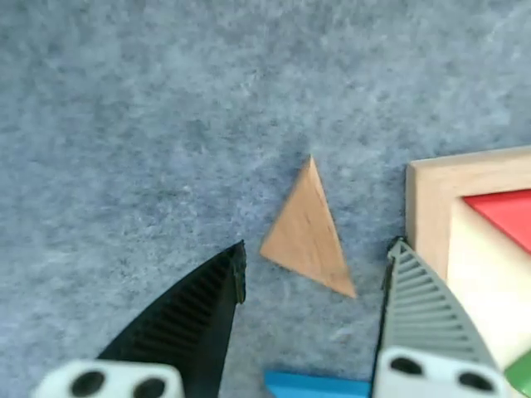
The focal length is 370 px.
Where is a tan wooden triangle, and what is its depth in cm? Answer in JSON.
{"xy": [309, 233], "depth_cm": 11.1}
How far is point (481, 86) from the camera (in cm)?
10.3
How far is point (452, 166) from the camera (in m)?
0.103
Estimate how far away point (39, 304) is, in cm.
13.3
